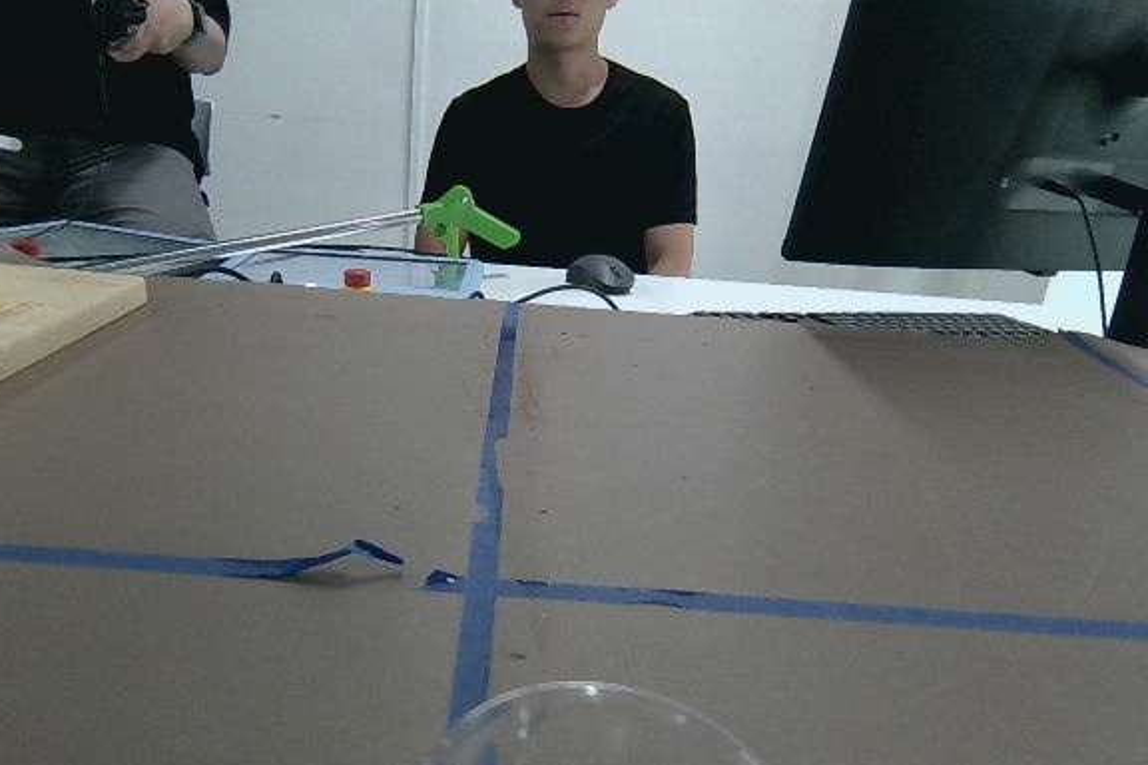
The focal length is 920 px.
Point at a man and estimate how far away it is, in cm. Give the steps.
Pixel: (574, 146)
Endpoints: (444, 115), (693, 132)
Span in the image = sqrt((693 - 444)^2 + (132 - 115)^2) = 250 px
Physical span: about 43.8 cm
Depth = focal length * physical span / span in the image = 920 * 43.8 / 250 = 161.2 cm
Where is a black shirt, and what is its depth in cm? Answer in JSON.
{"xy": [42, 70], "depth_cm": 147.9}
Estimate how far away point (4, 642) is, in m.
0.251
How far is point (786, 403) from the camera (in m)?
0.500
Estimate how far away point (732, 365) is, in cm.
55.7
